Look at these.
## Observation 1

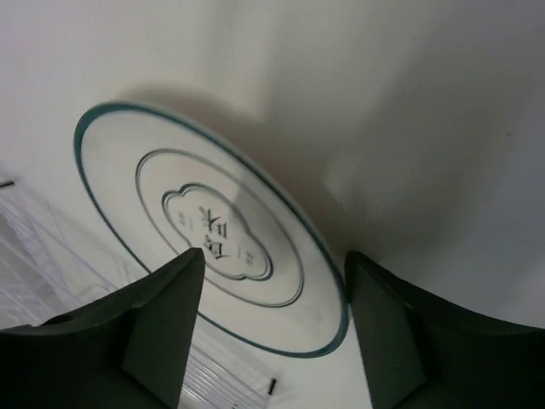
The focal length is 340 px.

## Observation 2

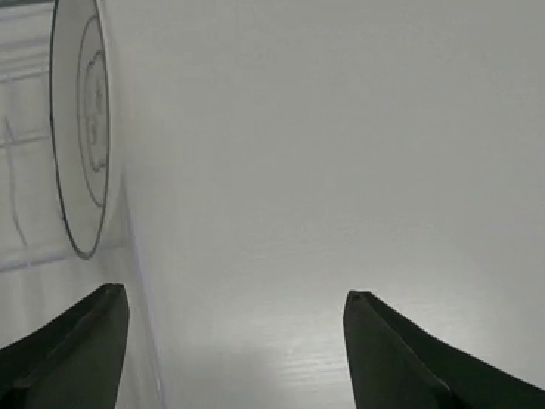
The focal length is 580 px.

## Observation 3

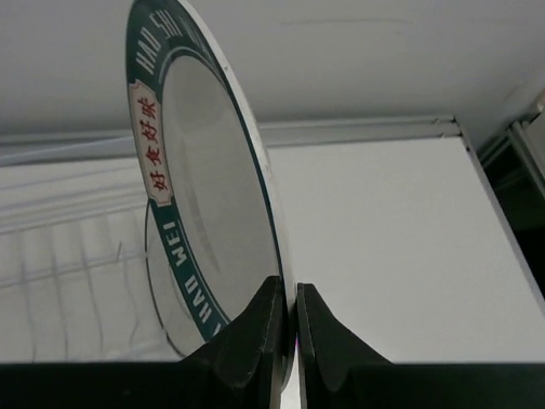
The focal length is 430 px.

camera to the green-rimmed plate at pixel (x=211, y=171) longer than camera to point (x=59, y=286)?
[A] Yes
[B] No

B

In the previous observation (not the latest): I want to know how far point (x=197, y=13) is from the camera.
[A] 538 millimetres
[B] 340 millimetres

A

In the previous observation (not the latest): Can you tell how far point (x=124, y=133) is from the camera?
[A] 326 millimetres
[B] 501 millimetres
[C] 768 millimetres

B

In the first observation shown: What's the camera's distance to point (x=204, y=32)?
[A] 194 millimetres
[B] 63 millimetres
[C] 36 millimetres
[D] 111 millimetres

D

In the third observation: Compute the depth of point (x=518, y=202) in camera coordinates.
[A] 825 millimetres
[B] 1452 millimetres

A

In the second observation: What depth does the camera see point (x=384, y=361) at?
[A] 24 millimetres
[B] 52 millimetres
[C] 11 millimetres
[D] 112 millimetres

D

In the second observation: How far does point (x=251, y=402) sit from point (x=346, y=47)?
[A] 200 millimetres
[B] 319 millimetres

B

